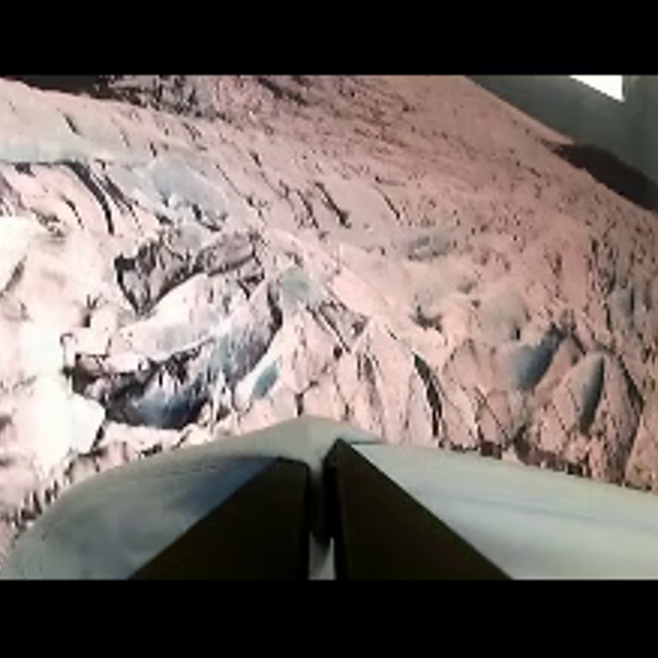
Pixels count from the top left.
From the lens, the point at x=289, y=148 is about 36.7 centimeters away.
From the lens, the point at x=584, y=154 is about 49.1 centimeters away.
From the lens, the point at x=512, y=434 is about 40.4 centimeters away.
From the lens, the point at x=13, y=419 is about 27.3 centimeters away.
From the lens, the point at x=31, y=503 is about 26.9 centimeters away.
